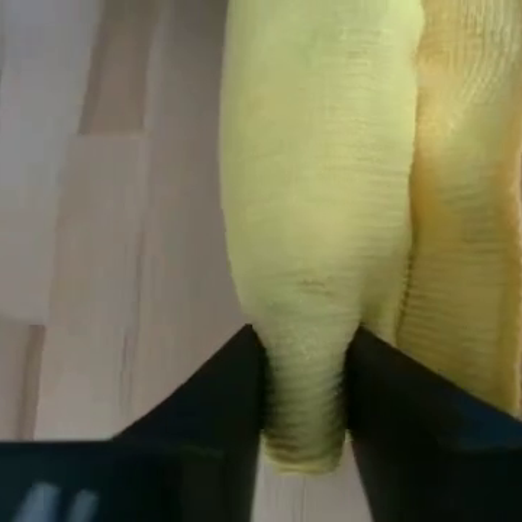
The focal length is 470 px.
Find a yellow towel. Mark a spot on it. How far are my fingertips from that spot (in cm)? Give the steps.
Where the fingertips would meet: at (299, 343), depth ~ 10.9 cm
Yellow towel: at (341, 267), depth ~ 9.8 cm
Forward = object depth - fingertip depth = 9.8 - 10.9 = -1.1 cm
Right of the fingertips ~ 0.8 cm
Down from the fingertips ~ -1.8 cm
Distance = sqrt(forward**2 + right**2 + down**2) = sqrt((-1.1)**2 + 0.8**2 + (-1.8)**2) = 2.3 cm
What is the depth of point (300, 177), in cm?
9.8
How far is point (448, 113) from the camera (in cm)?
10.8
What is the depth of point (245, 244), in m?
0.101
